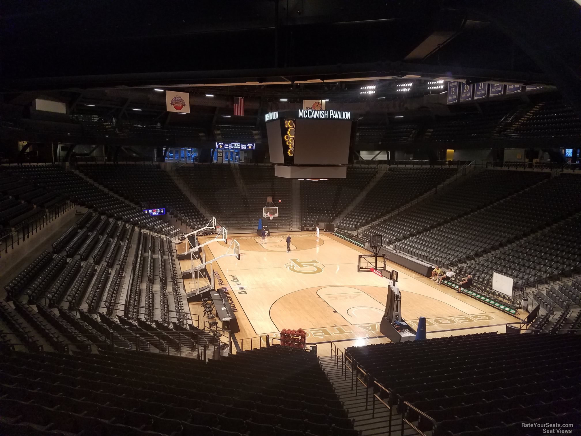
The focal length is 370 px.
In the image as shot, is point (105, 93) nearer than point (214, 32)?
No

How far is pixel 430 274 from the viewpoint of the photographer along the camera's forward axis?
2025 centimetres

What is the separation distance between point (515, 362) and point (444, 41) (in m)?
6.38

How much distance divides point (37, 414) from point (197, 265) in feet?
56.2

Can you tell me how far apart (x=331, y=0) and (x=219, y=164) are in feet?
107

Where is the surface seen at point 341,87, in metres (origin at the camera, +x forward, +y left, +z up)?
(28.69, -3.95, 10.01)

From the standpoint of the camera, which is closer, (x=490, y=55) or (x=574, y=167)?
(x=490, y=55)

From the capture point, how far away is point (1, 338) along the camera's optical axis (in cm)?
725

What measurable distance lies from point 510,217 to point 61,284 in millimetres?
21742

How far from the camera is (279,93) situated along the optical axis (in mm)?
31359

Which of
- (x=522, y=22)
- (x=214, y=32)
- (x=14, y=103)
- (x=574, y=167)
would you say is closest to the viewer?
(x=522, y=22)

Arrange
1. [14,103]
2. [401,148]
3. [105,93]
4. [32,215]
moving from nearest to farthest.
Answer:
1. [14,103]
2. [32,215]
3. [105,93]
4. [401,148]

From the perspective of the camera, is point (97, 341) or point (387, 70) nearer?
point (387, 70)

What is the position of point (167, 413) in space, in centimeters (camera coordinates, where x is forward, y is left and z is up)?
(457, 150, -239)

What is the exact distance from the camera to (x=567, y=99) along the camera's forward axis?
13.6ft

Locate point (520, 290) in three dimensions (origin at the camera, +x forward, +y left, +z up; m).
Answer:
(15.84, -9.72, -3.08)

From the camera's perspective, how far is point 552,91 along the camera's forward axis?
79.0 ft

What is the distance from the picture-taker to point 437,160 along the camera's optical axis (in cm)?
3400

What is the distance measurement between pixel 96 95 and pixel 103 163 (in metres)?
6.25

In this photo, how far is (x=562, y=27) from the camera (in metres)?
3.98

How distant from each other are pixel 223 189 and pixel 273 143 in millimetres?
22894

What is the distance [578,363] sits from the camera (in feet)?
23.6

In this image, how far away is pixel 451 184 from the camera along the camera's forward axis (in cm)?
2914
